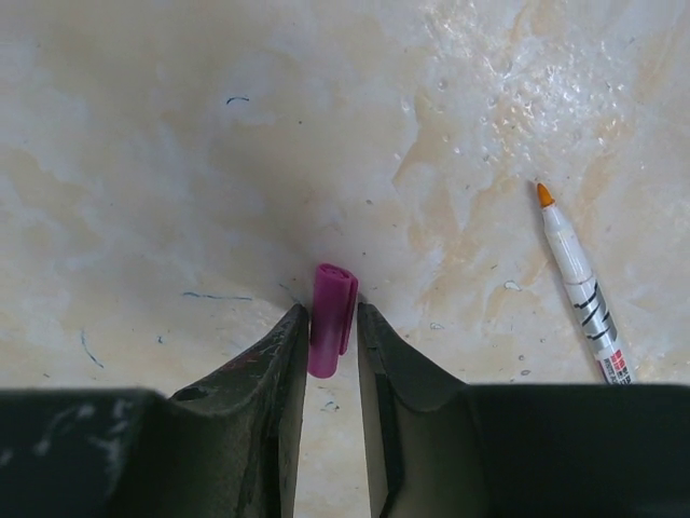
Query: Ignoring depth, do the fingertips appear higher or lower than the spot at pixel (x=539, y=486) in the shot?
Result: higher
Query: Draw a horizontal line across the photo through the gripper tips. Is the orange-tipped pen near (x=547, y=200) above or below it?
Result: above
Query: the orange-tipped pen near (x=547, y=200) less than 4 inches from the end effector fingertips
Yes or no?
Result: yes
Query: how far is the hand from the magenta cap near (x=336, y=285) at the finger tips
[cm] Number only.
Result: 1.6
